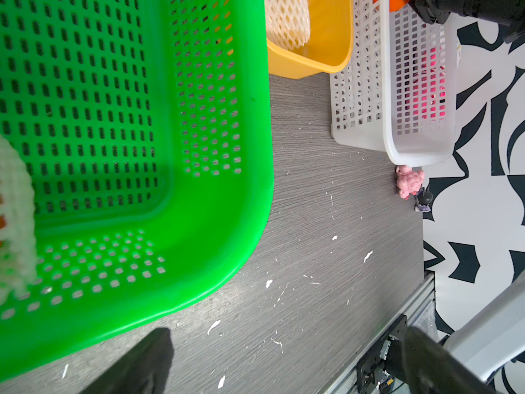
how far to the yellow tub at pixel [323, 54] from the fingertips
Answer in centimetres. 29 centimetres.
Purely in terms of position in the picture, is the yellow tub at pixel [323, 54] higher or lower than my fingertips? Higher.
